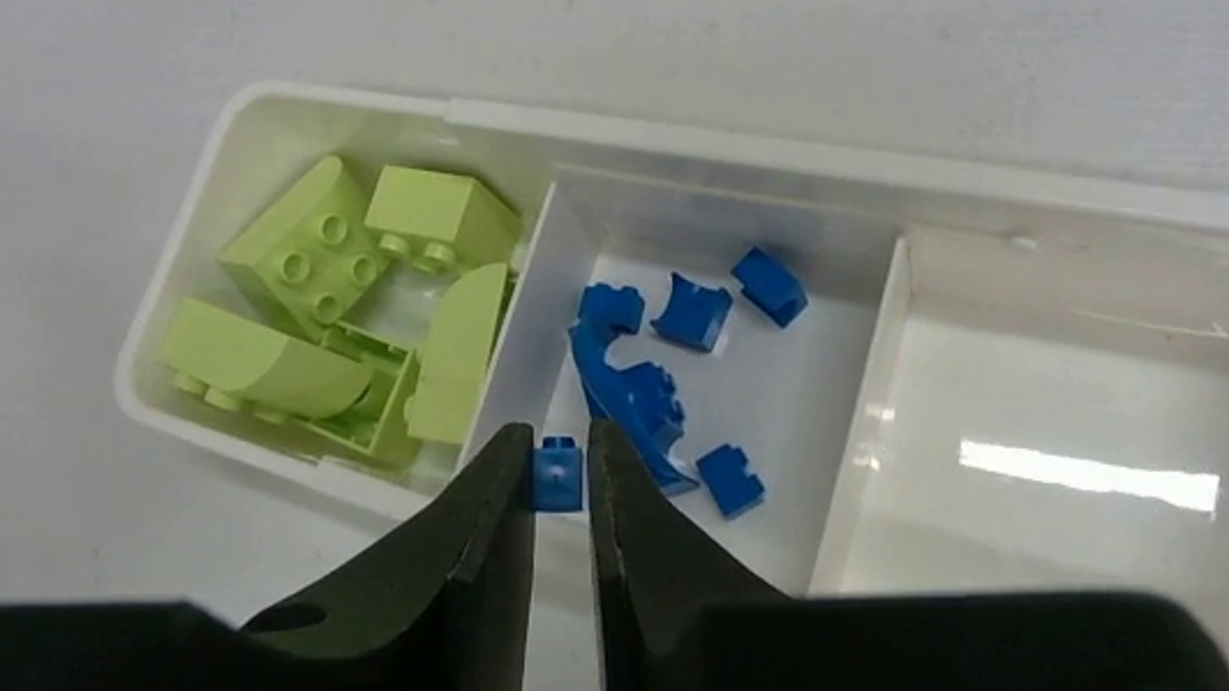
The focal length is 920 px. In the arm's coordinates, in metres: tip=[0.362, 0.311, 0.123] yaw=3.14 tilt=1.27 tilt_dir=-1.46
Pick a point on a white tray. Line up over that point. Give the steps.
White tray: pixel (860, 424)
Going straight down, the gripper lands at: (561, 441)
Gap right in the picture ~ 0.042 m
Gap up in the picture ~ 0.015 m
Picture right, in the arm's axes = (cos(yaw), sin(yaw)) = (cos(3.14), sin(3.14)) = (-1.000, 0.002)
Picture up, in the arm's axes = (-sin(yaw), cos(yaw)) = (-0.002, -1.000)
Move = gap right * picture right + gap up * picture up = 0.042 * (-1.000, 0.002) + 0.015 * (-0.002, -1.000) = (-0.042, -0.015) m
Goal = tip + move = (0.362, 0.311) + (-0.042, -0.015) = (0.320, 0.296) m
Length of the move = sqrt((-0.042)**2 + (-0.015)**2) = 0.045 m
Lined up before moving (within 0.02 m)? 0.045 >= 0.02, so no
